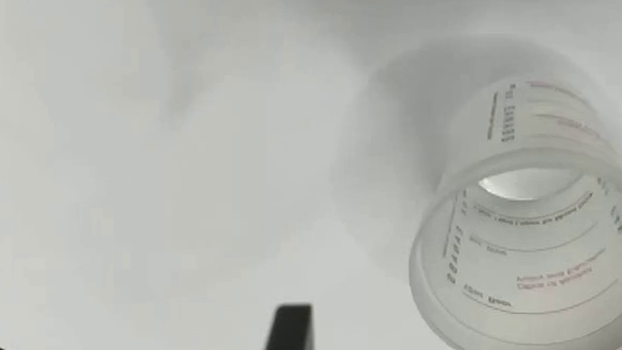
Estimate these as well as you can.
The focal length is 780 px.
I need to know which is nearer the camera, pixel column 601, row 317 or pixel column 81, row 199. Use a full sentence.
When pixel column 601, row 317 and pixel column 81, row 199 are compared by distance to the camera, the closer is pixel column 601, row 317.
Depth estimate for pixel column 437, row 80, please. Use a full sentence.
From the viewpoint of this photo, pixel column 437, row 80 is 36.6 cm away.
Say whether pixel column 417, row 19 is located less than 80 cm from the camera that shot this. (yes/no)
yes
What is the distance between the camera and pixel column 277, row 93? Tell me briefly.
The scene depth at pixel column 277, row 93 is 38.5 cm.
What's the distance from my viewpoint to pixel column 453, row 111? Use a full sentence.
The z-distance from the camera to pixel column 453, row 111 is 37.2 cm.
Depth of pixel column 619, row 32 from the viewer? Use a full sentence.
From where the picture was taken, pixel column 619, row 32 is about 33.9 cm away.
